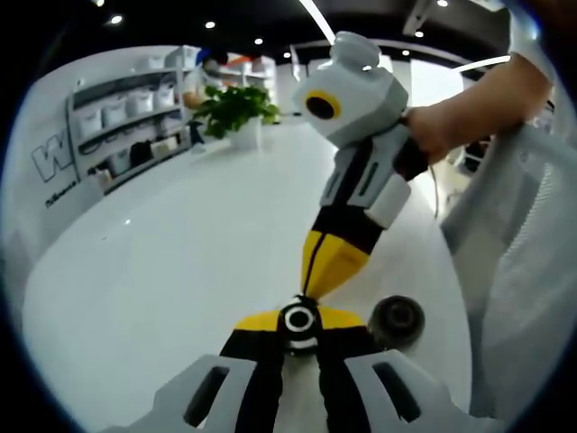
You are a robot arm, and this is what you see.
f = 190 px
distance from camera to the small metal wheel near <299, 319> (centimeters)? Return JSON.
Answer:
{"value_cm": 10.9}
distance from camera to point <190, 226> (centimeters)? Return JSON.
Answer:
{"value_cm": 26.7}
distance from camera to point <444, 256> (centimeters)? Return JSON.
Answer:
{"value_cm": 16.8}
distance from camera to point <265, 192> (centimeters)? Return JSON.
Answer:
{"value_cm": 34.3}
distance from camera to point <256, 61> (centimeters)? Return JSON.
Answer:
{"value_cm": 304.9}
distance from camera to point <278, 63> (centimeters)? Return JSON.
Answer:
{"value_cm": 392.8}
